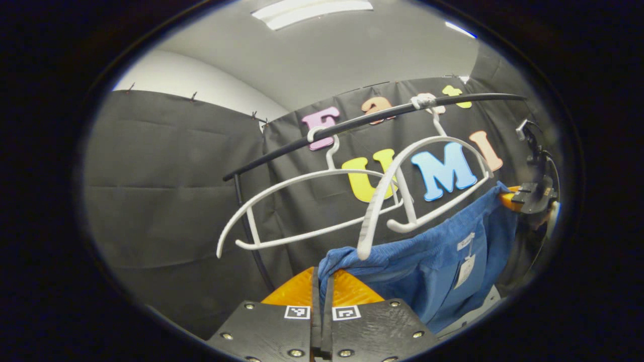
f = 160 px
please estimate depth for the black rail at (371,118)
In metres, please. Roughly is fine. About 0.24 m from the camera.
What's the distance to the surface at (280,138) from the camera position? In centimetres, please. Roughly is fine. That's 119 cm.
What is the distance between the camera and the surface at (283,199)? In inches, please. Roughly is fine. Close to 40 in.
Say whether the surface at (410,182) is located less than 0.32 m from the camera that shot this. nope
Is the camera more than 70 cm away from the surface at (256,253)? nope
